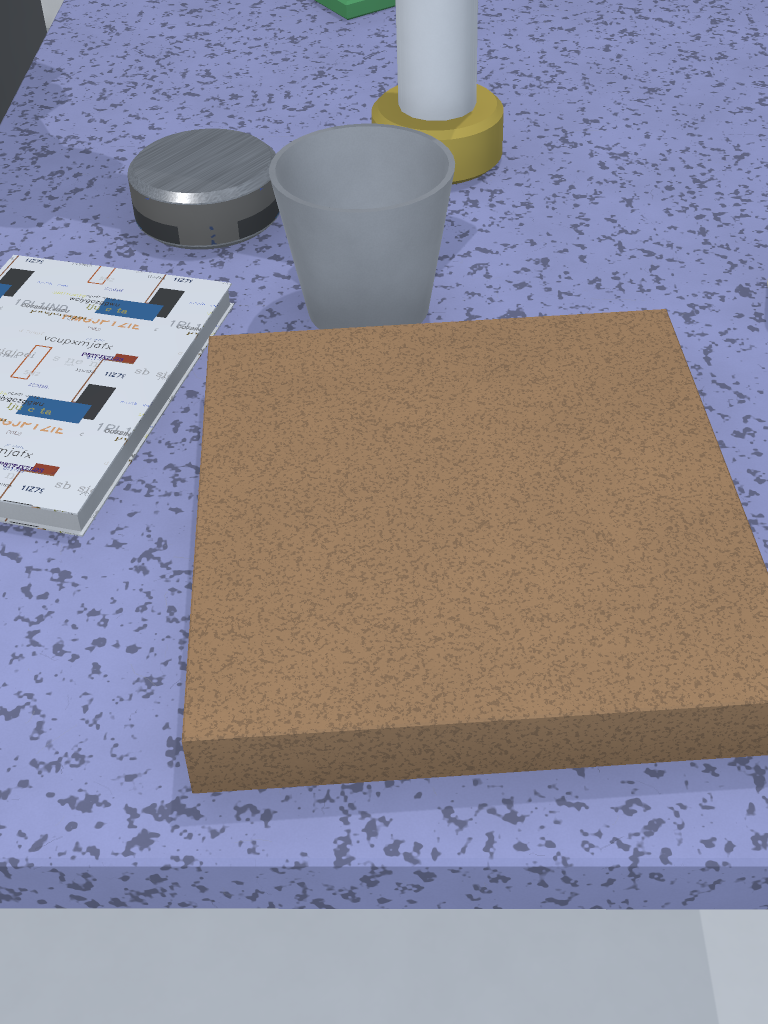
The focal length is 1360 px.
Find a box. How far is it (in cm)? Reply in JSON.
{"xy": [466, 557], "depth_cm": 52.3}
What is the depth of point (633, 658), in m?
0.48
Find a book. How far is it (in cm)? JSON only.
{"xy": [88, 378], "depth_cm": 64.8}
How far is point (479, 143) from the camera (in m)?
0.79
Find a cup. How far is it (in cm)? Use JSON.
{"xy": [364, 244], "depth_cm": 63.8}
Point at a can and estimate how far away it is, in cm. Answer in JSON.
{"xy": [203, 188], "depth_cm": 74.0}
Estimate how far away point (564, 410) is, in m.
0.59
